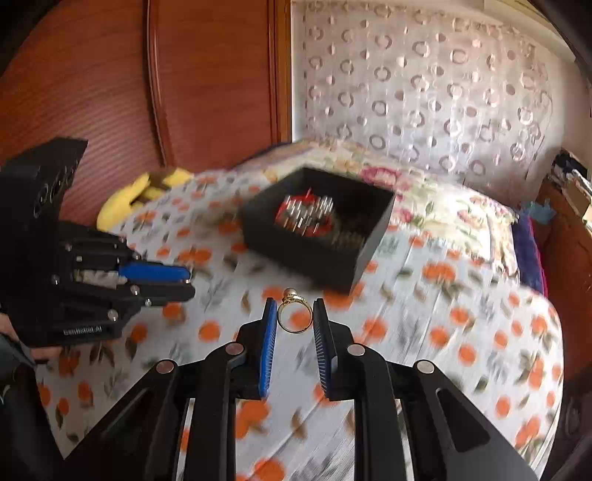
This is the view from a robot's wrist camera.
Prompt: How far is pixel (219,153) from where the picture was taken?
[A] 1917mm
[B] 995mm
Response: B

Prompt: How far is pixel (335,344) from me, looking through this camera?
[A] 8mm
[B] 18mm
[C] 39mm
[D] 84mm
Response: D

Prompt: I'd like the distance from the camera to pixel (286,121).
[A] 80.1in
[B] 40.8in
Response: A

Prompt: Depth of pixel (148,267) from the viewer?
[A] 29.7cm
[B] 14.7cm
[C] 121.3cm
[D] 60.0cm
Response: B

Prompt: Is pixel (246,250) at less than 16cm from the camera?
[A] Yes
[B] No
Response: B

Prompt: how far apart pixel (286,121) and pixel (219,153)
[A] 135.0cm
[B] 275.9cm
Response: A

